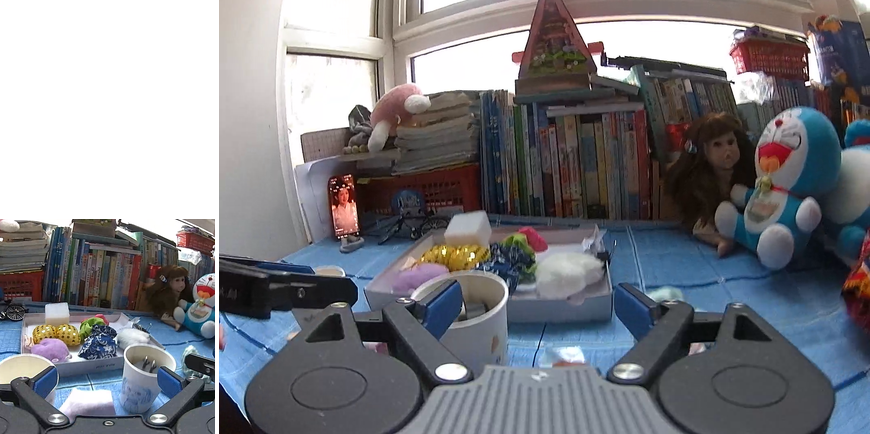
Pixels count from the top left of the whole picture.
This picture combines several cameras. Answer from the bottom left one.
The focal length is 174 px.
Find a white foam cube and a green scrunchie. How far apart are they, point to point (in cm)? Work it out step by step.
White foam cube: at (56, 313), depth ≈ 40.7 cm
Green scrunchie: at (87, 327), depth ≈ 39.4 cm
Gap in the image plane ≈ 8.3 cm
Depth gap = 40.7 - 39.4 = 1.3 cm
Straight-line distance = √(gap in the image plane² + depth gap²) = √(8.3² + 1.3²) = 8.4 cm
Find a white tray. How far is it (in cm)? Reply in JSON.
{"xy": [86, 364], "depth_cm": 29.7}
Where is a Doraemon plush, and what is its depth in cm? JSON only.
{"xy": [212, 303], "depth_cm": 50.8}
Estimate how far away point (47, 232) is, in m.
0.503
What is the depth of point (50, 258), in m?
0.523
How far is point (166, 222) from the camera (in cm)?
77.4
